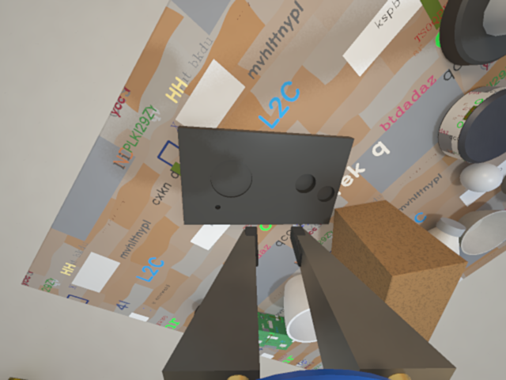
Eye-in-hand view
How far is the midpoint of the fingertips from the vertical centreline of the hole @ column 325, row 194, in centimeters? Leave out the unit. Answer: 11.2
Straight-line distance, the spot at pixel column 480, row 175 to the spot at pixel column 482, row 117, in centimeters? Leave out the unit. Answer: 8.6
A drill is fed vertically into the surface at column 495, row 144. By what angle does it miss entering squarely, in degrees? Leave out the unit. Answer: 0
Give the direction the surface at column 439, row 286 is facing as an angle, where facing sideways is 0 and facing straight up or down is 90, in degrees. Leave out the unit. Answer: 90
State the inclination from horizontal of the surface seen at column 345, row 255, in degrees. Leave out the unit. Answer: 90
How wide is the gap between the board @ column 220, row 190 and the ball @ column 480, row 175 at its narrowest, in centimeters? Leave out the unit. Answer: 17.2
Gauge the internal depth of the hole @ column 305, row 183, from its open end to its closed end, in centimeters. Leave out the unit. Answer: 0.9
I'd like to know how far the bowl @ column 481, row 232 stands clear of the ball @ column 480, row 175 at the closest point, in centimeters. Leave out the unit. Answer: 4.5
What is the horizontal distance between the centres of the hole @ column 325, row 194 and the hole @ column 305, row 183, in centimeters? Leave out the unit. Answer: 3.4
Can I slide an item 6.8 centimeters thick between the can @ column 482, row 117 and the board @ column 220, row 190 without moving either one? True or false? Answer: True
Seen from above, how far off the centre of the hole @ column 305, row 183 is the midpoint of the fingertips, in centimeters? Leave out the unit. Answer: 7.8
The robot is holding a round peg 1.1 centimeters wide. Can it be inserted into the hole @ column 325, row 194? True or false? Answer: True
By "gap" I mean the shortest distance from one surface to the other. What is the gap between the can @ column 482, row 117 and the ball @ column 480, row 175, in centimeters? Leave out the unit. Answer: 1.3
